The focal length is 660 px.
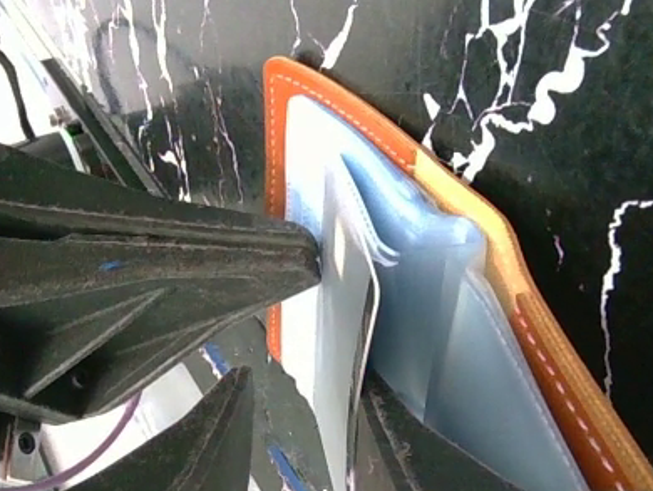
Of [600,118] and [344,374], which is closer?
[600,118]

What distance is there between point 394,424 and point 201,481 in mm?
36

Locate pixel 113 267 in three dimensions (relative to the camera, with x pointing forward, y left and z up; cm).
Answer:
(14.3, 4.7, -0.5)

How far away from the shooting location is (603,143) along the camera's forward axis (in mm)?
97

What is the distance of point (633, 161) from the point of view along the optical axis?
0.093m

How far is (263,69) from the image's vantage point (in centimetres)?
18.0

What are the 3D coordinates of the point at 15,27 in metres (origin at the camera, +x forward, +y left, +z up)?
(0.532, 0.251, 0.175)

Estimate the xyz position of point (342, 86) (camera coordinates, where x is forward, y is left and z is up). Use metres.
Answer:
(0.150, -0.003, 0.035)

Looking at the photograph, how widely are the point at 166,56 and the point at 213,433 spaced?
0.180m

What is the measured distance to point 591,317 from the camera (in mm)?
108

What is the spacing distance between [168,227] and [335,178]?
4.0 centimetres

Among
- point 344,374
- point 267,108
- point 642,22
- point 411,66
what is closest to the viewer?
point 642,22

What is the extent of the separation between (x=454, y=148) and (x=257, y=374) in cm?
18.8

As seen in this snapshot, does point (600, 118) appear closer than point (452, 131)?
Yes

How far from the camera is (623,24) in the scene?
0.089 m

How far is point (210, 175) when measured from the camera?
247mm

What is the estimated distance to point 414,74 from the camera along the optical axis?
0.128m

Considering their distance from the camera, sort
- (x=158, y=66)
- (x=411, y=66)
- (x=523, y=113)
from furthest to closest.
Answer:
(x=158, y=66)
(x=411, y=66)
(x=523, y=113)

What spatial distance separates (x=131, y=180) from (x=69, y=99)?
3.82 inches

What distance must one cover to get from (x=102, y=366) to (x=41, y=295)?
49 mm

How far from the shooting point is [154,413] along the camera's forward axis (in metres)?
0.590

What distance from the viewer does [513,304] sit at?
0.110 m
